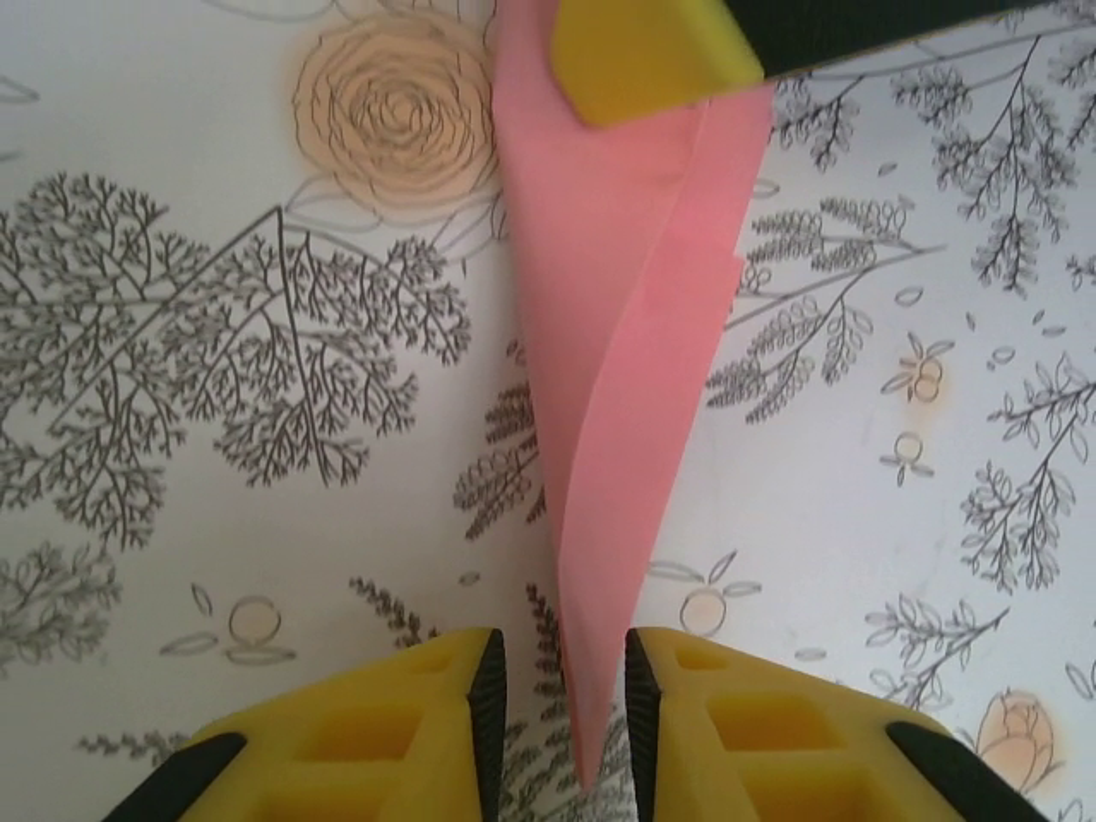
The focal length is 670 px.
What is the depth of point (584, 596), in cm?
11.2
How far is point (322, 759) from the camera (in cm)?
6.8
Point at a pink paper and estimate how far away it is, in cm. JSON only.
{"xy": [625, 213], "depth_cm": 12.1}
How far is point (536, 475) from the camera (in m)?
0.11
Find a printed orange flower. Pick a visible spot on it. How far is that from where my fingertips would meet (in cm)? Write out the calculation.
Where the fingertips would meet: pixel (566, 656), depth ≈ 9.4 cm
Printed orange flower: pixel (394, 86), depth ≈ 12.0 cm
Ahead = object depth − fingertip depth = 12.0 − 9.4 = 2.6 cm
Right of the fingertips ≈ -3.1 cm
Down from the fingertips ≈ -9.3 cm
Straight-line distance = √(ahead² + right² + down²) = √(2.6² + (-3.1)² + (-9.3)²) = 10.1 cm
